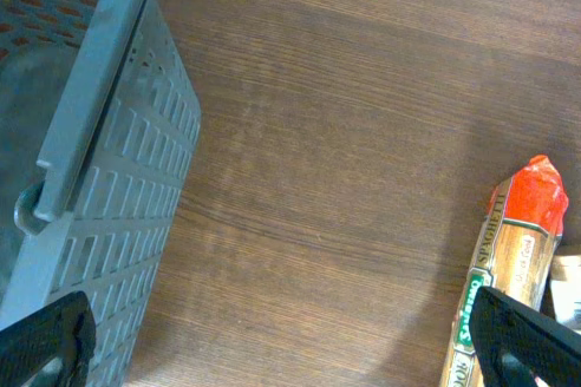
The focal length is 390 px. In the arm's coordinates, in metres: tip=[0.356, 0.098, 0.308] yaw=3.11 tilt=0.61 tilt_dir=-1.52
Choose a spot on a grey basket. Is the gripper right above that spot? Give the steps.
Grey basket: pixel (27, 168)
Spot straight below the gripper: (300, 253)
Gap right in the picture ~ -0.293 m
Gap up in the picture ~ 0.087 m
Picture right, in the arm's axes = (cos(yaw), sin(yaw)) = (cos(3.11), sin(3.11)) = (-1.000, 0.032)
Picture up, in the arm's axes = (-sin(yaw), cos(yaw)) = (-0.032, -1.000)
Move = gap right * picture right + gap up * picture up = -0.293 * (-1.000, 0.032) + 0.087 * (-0.032, -1.000) = (0.290, -0.096) m
Target = tip + move = (0.356, 0.098) + (0.290, -0.096) = (0.646, 0.002) m
Length of the move = sqrt(0.290**2 + (-0.096)**2) = 0.305 m
Lined up (within 0.02 m)? 0.305 >= 0.02, so no
